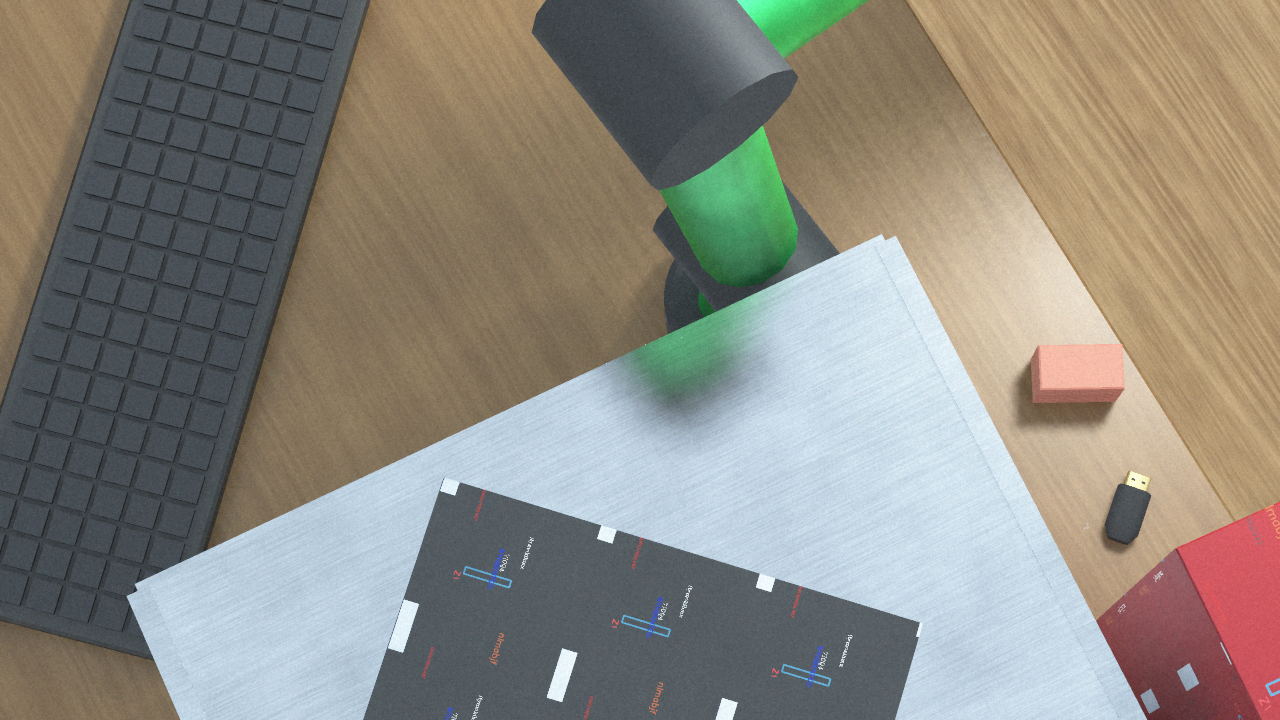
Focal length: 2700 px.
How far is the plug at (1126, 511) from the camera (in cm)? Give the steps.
Actual size ≈ 3.8 cm
Edge pixels: (1117, 541), (1139, 474)
Size in pixels = sqrt((1139 - 1117)^2 + (541 - 474)^2) = 71 px
Depth = focal length * actual size / size in pixels = 2700 * 3.8 / 71 = 144.5 cm
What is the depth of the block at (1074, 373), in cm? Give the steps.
Actual size ≈ 4.9 cm
Edge pixels: (1031, 374), (1123, 372)
Size in pixels = sqrt((1123 - 1031)^2 + (374 - 372)^2) = 92 px
Depth = focal length * actual size / size in pixels = 2700 * 4.9 / 92 = 143.8 cm
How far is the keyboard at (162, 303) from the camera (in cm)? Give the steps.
Actual size ≈ 13.2 cm
Edge pixels: (44, 268), (270, 335)
Size in pixels = sqrt((270 - 44)^2 + (335 - 268)^2) = 236 px
Depth = focal length * actual size / size in pixels = 2700 * 13.2 / 236 = 151.0 cm
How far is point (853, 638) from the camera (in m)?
1.164
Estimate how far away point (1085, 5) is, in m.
2.301
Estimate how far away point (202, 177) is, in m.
1.493
